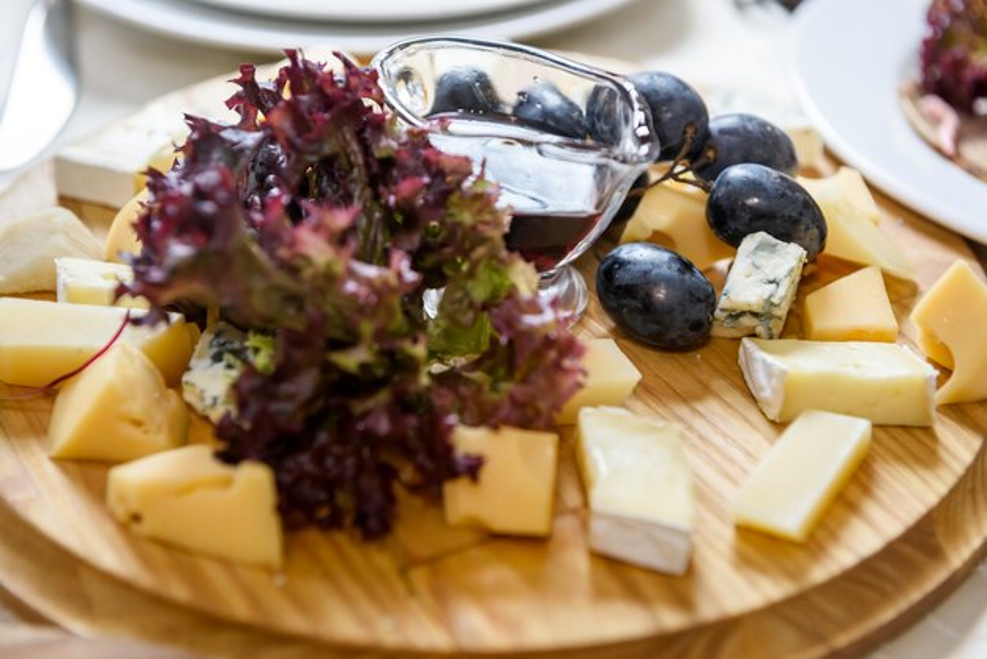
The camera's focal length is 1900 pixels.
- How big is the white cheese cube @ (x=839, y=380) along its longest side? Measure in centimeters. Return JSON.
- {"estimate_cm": 4.3}
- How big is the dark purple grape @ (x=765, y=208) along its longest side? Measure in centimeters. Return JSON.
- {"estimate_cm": 2.9}
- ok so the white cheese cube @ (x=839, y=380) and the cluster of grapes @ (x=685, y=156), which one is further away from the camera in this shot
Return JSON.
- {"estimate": "cluster of grapes"}
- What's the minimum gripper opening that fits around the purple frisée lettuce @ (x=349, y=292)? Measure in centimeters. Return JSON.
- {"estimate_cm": 9.3}
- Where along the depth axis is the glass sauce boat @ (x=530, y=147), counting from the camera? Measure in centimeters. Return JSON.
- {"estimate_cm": 43.2}
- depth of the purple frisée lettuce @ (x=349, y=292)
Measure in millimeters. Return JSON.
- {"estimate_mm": 376}
